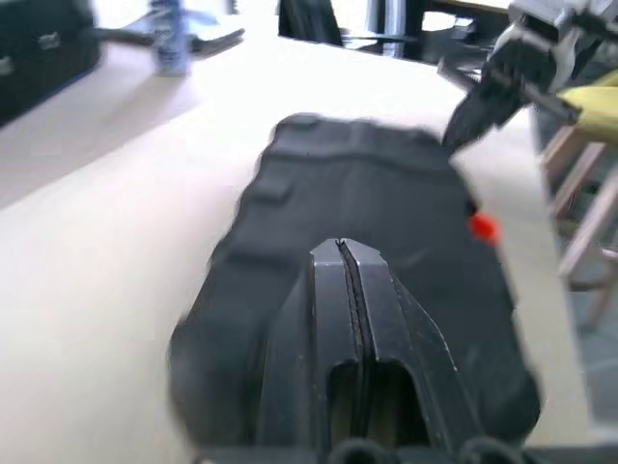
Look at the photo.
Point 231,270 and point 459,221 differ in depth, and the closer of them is point 231,270.
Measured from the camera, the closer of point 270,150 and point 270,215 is point 270,215.
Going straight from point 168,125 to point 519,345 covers 32.2 cm.
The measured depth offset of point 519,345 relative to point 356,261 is 9.6 cm.
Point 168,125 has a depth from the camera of 34.7 cm.
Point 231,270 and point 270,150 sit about 13.4 cm from each other.
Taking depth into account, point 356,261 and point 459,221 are 18.1 cm apart.
